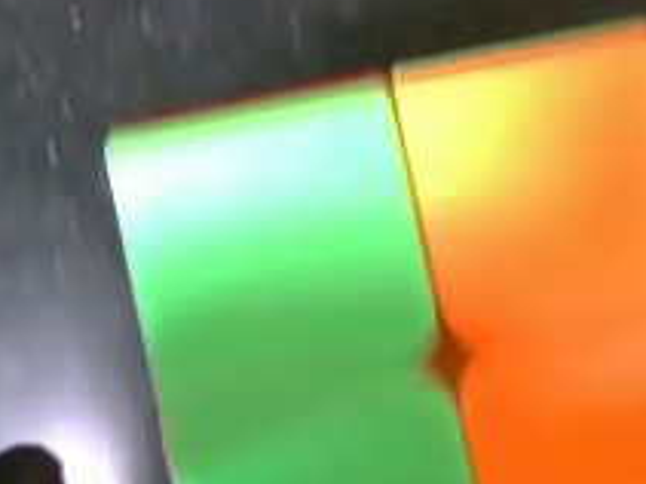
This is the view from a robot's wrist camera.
How far from the camera would you say the point at x=310, y=38 is? Answer in a sentence.
The point at x=310, y=38 lies at roughly 139 millimeters from the camera.
Estimate the camera's range to the cube @ x=430, y=359. Answer in a sentence.
In this image, the depth of the cube @ x=430, y=359 is roughly 110 millimeters.
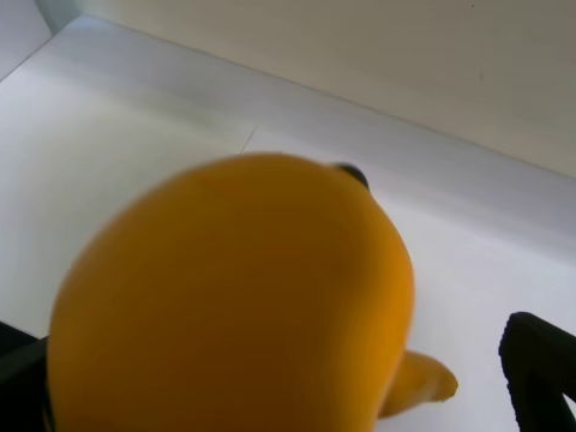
How far from the camera would you say the shelf @ x=541, y=264 is? Answer in a sentence.
The shelf @ x=541, y=264 lies at roughly 202 millimeters from the camera.
Estimate the camera's range to the point at x=408, y=97. Answer in a sentence.
In this image, the depth of the point at x=408, y=97 is roughly 235 millimeters.
